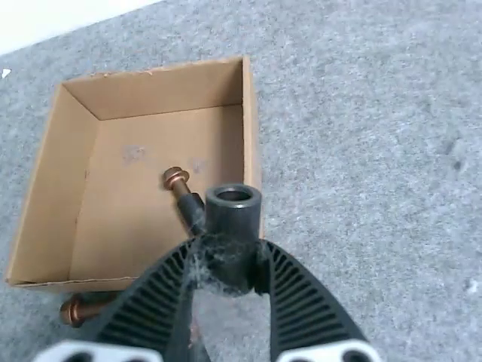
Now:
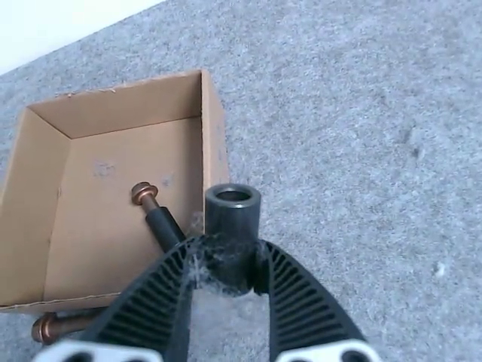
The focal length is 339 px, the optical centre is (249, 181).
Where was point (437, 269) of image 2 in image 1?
[469, 286]
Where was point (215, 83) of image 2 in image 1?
[256, 72]
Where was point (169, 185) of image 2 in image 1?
[200, 172]
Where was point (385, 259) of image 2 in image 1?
[416, 269]
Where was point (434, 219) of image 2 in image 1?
[470, 235]
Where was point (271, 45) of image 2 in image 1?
[316, 40]
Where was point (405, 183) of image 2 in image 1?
[444, 195]
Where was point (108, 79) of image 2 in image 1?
[148, 57]
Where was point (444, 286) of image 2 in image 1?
[475, 304]
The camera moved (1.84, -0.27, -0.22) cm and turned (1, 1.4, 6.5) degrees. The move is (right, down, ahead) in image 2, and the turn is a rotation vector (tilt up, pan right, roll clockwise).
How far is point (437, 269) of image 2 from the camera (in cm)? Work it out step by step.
Match in image 1: (469, 286)
Lens distortion: small
Without the rotation = (469, 286) rotated by (-1, -1.4, -6.5) degrees = (469, 266)
Parallax in x = 469 - 437 = 32 px
Pixels from centre = 469 - 249 = 220 px
Depth = (focal length * move right - pixels from centre * move ahead) / parallax = (339 * 1.84 - 220 * (-0.22)) / 32 = (623.76 - (-48.4)) / 32 = 672.16 / 32 = 21.0 cm
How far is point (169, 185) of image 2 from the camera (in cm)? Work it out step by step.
Match in image 1: (200, 172)
Lens distortion: small
Without the rotation = (200, 172) rotated by (-1, -1.4, -6.5) degrees = (191, 184)
Parallax in x = 191 - 169 = 22 px
Pixels from centre = 191 - 249 = -58 px
Depth = (focal length * move right - pixels from centre * move ahead) / parallax = (339 * 1.84 - (-58) * (-0.22)) / 22 = (623.76 - 12.76) / 22 = 611 / 22 = 27.8 cm
